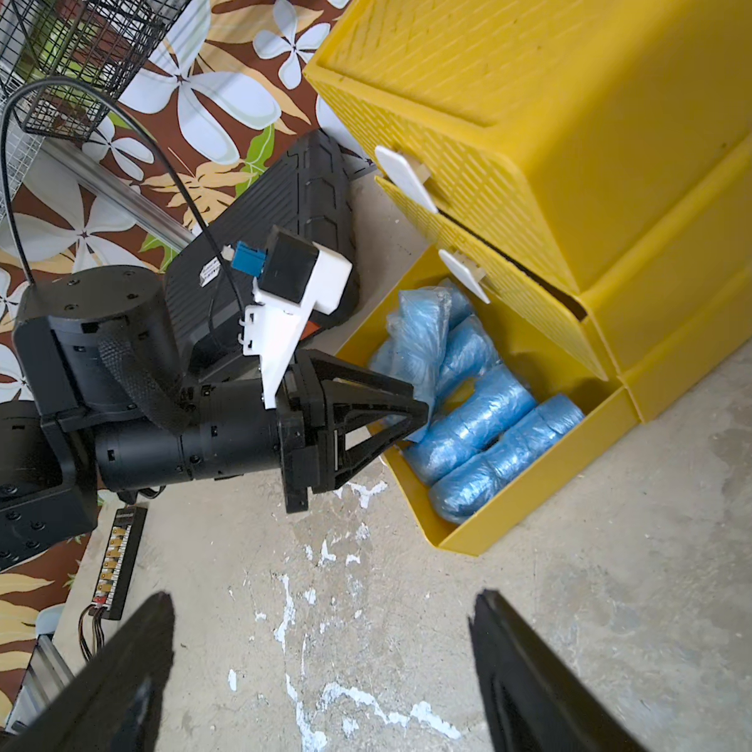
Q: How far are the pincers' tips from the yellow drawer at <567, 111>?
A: 13.4 cm
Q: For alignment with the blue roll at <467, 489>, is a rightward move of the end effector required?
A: Yep
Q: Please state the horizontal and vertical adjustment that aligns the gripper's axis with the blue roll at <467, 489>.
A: 9.6 cm to the right / 10.1 cm down
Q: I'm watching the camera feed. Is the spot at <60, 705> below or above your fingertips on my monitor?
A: Below
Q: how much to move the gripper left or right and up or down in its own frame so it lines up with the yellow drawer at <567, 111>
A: 6.5 cm to the right / 9.6 cm up
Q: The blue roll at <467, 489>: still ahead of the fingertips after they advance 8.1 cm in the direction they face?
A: Yep
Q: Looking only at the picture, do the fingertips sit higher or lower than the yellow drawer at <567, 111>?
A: Lower
